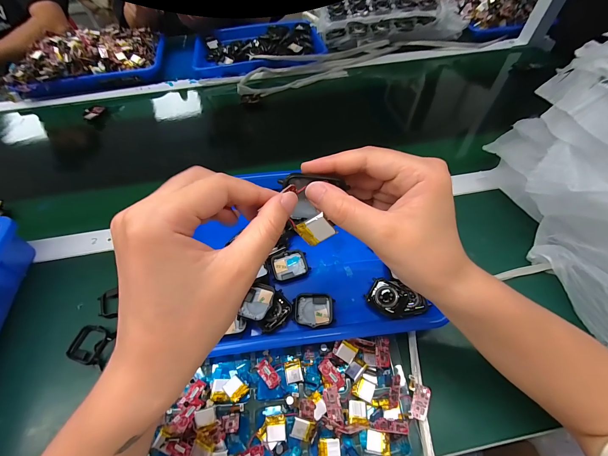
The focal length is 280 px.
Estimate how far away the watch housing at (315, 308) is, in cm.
30.9
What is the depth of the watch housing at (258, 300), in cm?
30.8
